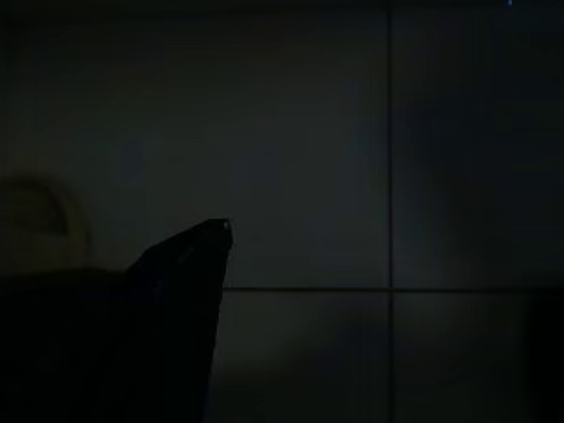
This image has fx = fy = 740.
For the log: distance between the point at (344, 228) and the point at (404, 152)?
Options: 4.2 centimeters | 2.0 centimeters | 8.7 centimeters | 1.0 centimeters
8.7 centimeters
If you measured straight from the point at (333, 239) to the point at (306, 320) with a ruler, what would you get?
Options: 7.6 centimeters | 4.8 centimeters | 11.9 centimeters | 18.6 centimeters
7.6 centimeters
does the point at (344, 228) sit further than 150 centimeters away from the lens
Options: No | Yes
No
